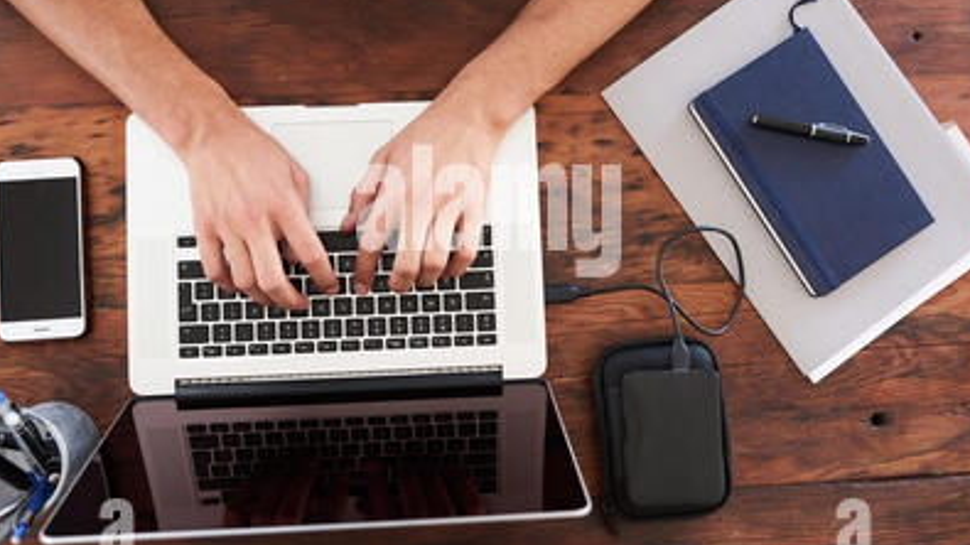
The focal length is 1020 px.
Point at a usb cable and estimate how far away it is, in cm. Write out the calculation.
Pixel: (664, 293)
Edges: (546, 298), (745, 288)
Apparent size = √((745 - 546)² + (298 - 288)²) = 199 px
True size ≈ 17.3 cm
Depth = focal length · true size / apparent size = 1020 · 17.3 / 199 = 88.7 cm
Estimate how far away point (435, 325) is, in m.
0.856
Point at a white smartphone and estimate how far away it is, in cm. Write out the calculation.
Pixel: (38, 249)
Edges: (35, 160), (40, 337)
Apparent size = √((40 - 35)² + (337 - 160)²) = 177 px
True size ≈ 15.2 cm
Depth = focal length · true size / apparent size = 1020 · 15.2 / 177 = 87.6 cm
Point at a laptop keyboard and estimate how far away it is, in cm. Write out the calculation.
Pixel: (337, 313)
Edges: (178, 317), (494, 305)
Apparent size = √((494 - 178)² + (317 - 305)²) = 316 px
True size ≈ 26.5 cm
Depth = focal length · true size / apparent size = 1020 · 26.5 / 316 = 85.5 cm
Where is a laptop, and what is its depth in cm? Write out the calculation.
Pixel: (327, 369)
Edges: (136, 394), (543, 340)
Apparent size = √((543 - 136)² + (394 - 340)²) = 411 px
True size ≈ 34.0 cm
Depth = focal length · true size / apparent size = 1020 · 34.0 / 411 = 84.4 cm
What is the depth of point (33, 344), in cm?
88.0
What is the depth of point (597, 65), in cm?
91.5
